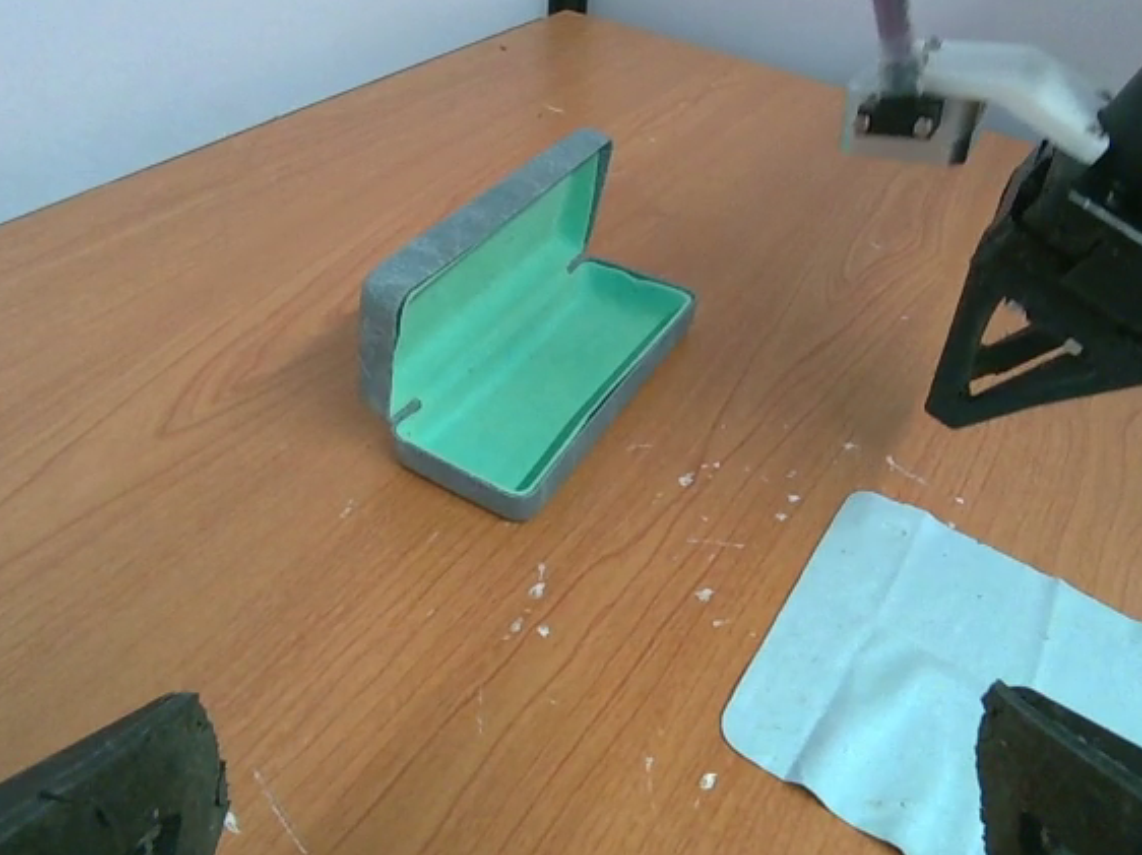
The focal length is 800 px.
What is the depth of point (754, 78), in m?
0.671
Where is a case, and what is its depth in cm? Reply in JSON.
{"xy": [504, 346], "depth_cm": 36.1}
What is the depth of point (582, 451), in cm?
32.2
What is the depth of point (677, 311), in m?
0.378
